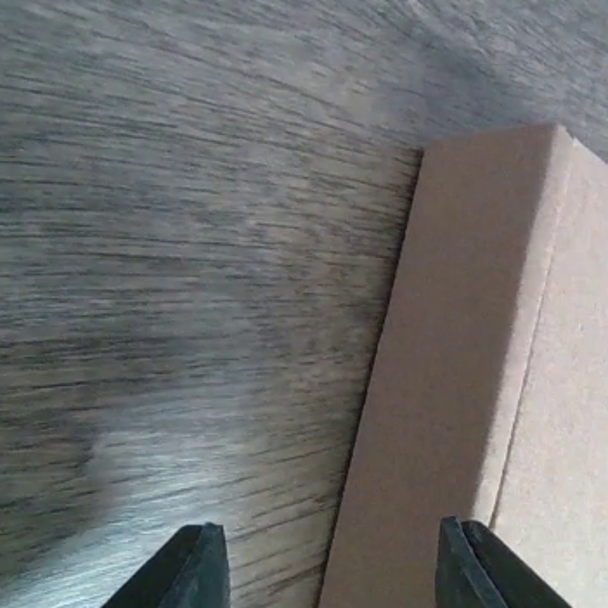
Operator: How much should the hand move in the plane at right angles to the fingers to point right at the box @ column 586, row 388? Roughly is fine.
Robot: About 2 inches right and 0 inches up.
